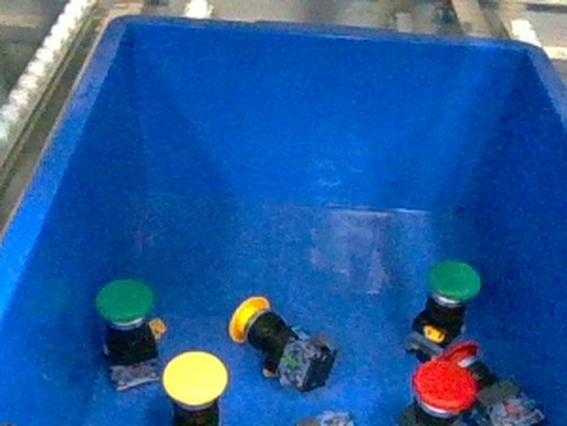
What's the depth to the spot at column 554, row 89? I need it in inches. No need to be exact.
23 inches.

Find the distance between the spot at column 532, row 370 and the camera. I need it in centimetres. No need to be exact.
53 centimetres.

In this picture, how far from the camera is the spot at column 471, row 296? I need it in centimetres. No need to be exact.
55 centimetres.

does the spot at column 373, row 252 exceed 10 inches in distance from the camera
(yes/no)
Yes.

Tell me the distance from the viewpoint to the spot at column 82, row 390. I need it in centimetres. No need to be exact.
49 centimetres.

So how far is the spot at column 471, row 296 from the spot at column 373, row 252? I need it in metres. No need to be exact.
0.15 metres.

